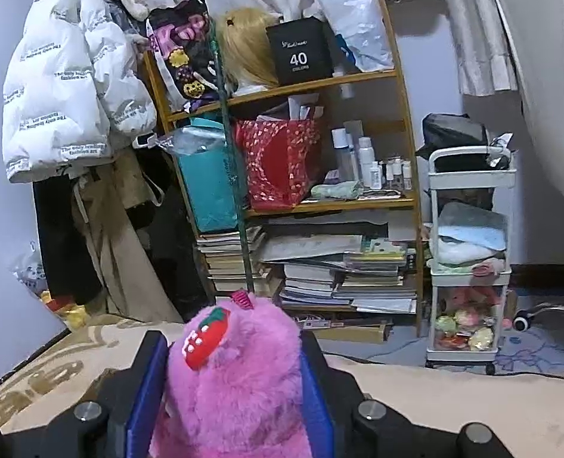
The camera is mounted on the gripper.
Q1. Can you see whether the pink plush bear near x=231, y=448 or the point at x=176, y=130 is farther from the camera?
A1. The point at x=176, y=130

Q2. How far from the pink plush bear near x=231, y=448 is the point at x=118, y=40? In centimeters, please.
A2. 111.4 centimeters

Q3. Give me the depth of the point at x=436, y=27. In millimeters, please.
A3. 925 millimeters

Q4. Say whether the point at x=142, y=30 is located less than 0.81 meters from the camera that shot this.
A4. No

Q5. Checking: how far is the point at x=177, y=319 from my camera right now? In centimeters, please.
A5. 120.7 centimeters

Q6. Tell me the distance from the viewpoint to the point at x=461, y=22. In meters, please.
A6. 0.781 meters

